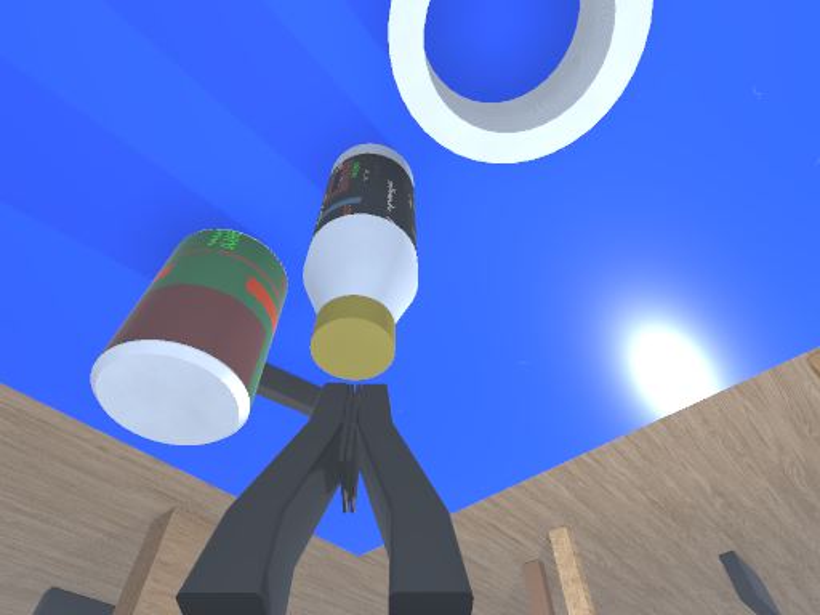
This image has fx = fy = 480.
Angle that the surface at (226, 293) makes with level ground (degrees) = 90
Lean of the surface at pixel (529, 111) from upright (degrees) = 0
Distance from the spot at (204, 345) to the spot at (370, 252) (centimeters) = 9.5
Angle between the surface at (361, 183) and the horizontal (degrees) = 90
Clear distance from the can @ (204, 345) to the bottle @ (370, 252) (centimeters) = 5.3
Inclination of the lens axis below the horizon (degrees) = 52
